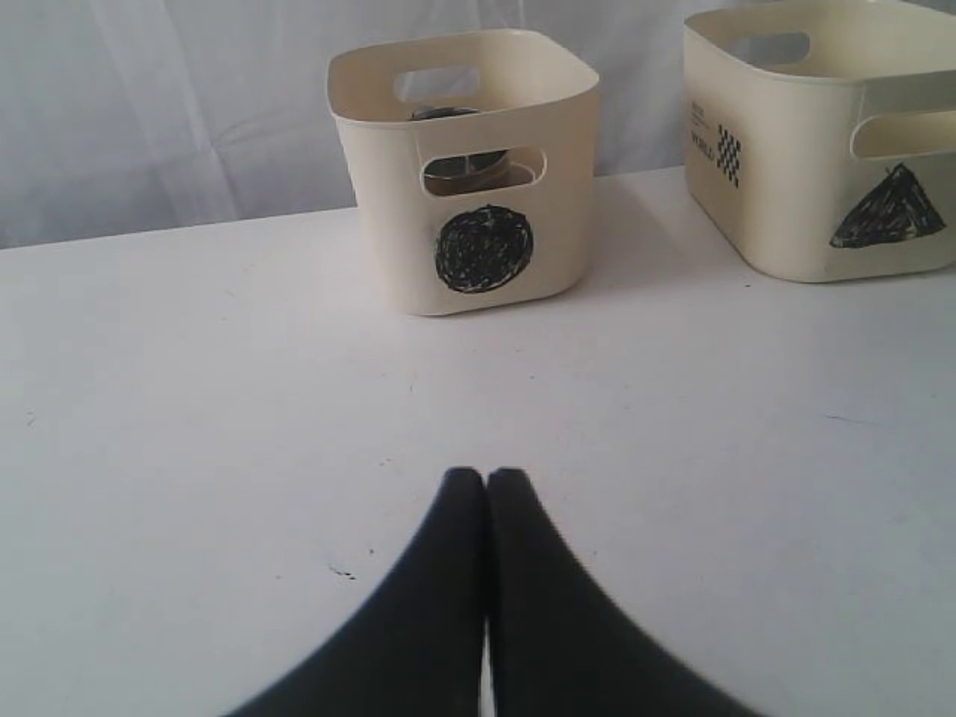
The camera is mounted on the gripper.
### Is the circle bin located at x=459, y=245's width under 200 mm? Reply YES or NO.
YES

